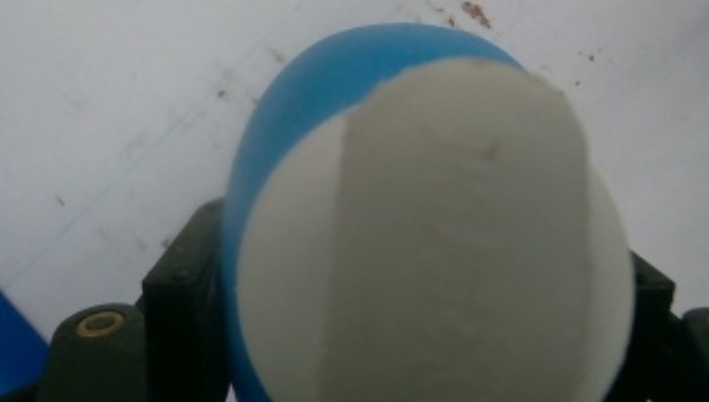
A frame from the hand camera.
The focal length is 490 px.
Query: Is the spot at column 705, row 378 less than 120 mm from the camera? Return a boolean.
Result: true
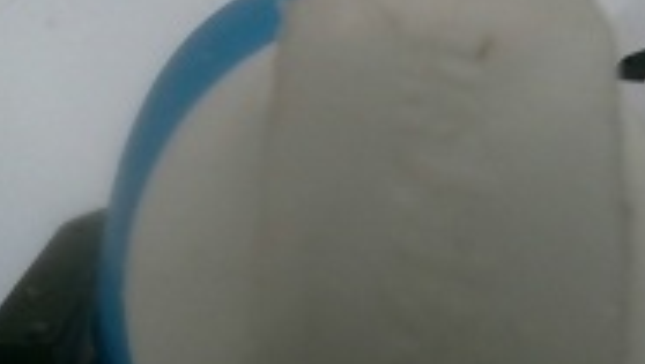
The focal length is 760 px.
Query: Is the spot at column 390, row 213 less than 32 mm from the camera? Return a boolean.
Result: false
